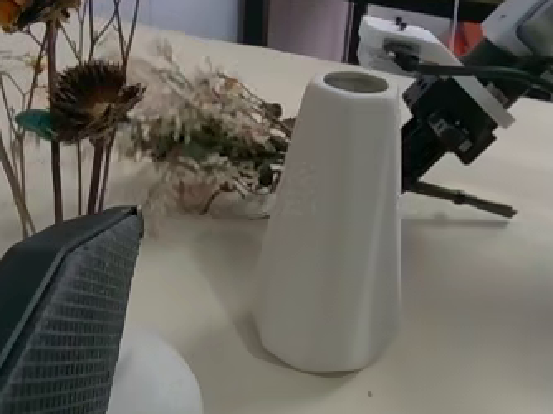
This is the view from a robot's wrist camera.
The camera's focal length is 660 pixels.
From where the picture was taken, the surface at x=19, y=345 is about 6.5 cm away.
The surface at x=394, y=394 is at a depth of 32.0 cm.
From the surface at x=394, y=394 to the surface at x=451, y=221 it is 18.8 cm.
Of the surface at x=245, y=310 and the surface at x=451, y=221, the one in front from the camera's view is the surface at x=245, y=310.
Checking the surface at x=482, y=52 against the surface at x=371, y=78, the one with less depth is the surface at x=371, y=78.
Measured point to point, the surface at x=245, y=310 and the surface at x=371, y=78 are 15.2 cm apart.
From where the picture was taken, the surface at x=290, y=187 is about 30.6 cm away.
